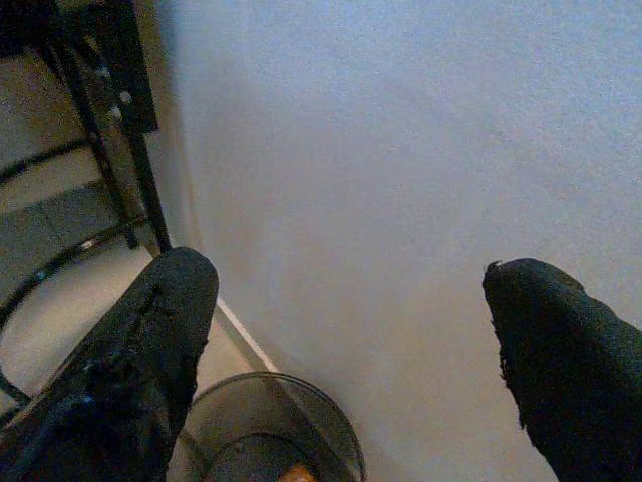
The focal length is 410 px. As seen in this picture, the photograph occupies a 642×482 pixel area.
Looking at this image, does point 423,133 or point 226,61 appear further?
point 226,61

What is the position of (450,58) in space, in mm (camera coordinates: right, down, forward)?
(70, -95, 218)

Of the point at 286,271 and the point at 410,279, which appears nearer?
the point at 410,279

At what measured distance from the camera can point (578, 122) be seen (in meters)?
0.186

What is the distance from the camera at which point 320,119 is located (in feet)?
1.078

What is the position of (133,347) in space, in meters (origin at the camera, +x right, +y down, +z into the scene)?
(-0.029, 0.017, 0.064)

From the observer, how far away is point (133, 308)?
0.071 metres

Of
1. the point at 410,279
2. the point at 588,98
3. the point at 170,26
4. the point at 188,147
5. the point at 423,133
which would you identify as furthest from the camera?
the point at 188,147

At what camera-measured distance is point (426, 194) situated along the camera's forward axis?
278mm

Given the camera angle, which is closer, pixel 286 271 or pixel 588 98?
pixel 588 98

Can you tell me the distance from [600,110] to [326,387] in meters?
0.500

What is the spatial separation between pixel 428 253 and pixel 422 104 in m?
0.109

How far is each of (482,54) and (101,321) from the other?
209 mm

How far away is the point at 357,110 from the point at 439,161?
0.074m

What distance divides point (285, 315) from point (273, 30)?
382mm

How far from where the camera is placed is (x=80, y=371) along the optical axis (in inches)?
2.32

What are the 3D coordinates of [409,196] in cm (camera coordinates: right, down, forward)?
(6.3, -2.9, 29.1)

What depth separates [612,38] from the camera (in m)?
0.164

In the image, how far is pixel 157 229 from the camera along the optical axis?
25.59 inches

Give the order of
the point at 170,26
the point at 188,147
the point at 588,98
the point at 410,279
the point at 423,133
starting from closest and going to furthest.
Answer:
the point at 588,98 → the point at 423,133 → the point at 410,279 → the point at 170,26 → the point at 188,147

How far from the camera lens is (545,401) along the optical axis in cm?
7.7

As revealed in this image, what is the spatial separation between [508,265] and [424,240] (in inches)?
8.18

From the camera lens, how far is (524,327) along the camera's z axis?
84 millimetres
